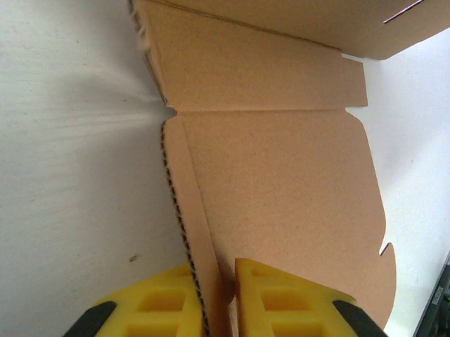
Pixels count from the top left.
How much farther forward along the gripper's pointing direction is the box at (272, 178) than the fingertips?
5.4 cm
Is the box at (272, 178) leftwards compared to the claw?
nope
